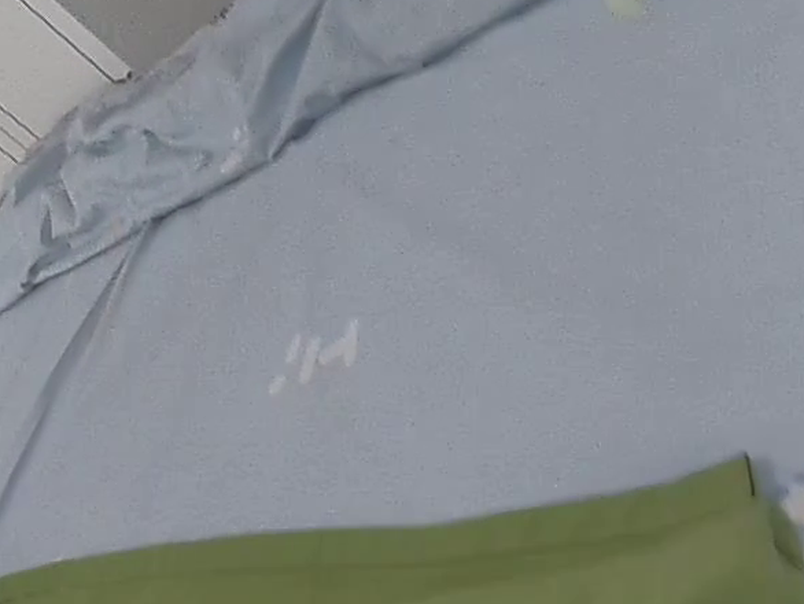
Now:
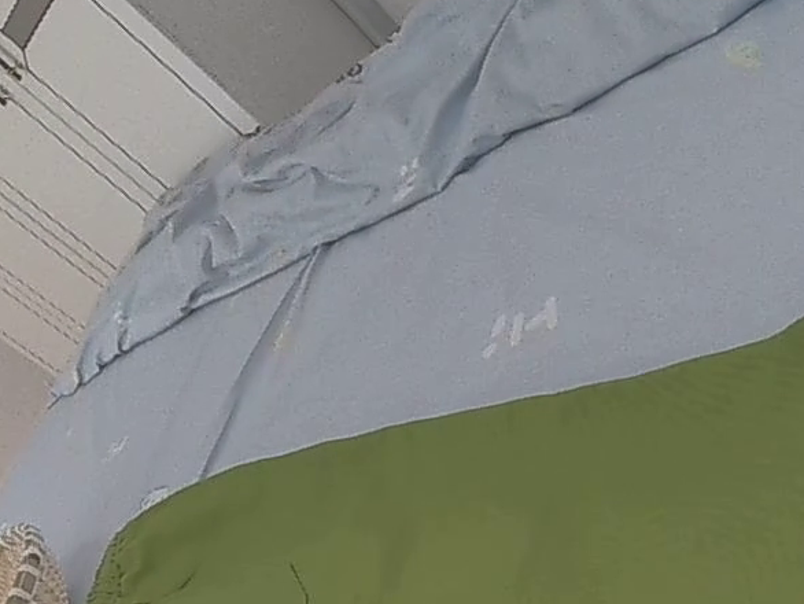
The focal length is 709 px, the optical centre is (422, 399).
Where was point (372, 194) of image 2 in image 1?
[204, 161]
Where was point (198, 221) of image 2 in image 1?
[39, 186]
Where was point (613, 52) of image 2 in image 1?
out of view
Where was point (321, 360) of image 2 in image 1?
[125, 369]
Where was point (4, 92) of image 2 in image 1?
out of view
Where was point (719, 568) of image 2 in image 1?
out of view
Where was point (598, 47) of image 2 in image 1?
out of view
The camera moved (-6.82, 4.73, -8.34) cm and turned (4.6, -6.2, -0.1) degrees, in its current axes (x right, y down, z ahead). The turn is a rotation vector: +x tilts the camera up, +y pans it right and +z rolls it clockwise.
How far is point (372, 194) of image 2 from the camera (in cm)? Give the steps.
Match in image 1: (204, 161)
Lens distortion: too large to triangulate
Estimated depth ≈ 65.3 cm
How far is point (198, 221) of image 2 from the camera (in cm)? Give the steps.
Match in image 1: (39, 186)
Lens distortion: too large to triangulate
Estimated depth ≈ 92.5 cm
